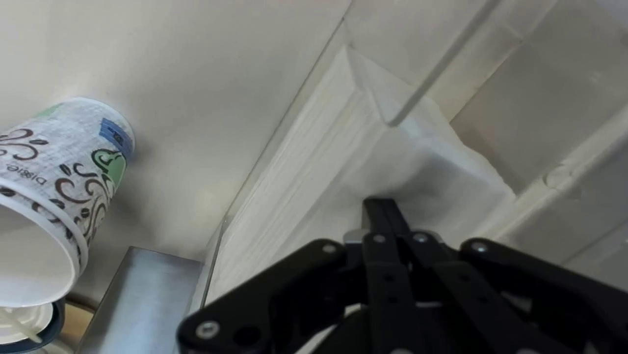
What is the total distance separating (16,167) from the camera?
17.8 centimetres

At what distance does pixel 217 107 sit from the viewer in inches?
10.39

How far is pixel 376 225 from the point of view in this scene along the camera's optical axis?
5.53 inches

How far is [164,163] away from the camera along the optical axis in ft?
0.95

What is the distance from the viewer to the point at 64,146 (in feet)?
0.68

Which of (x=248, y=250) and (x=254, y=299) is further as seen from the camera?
(x=248, y=250)

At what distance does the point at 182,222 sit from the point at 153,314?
0.08 m

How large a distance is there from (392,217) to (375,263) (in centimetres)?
4.4

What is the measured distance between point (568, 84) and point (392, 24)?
0.11 metres

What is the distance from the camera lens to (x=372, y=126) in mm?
149

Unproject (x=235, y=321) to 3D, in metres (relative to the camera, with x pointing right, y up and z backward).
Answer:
(-0.020, -0.035, -0.088)

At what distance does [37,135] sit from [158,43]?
90mm

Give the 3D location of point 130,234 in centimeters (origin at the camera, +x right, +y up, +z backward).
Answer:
(-17.3, -5.2, -33.6)

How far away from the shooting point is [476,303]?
8.8cm

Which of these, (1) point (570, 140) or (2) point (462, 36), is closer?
(1) point (570, 140)

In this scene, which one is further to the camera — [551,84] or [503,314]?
[551,84]

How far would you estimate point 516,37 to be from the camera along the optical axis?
0.791ft
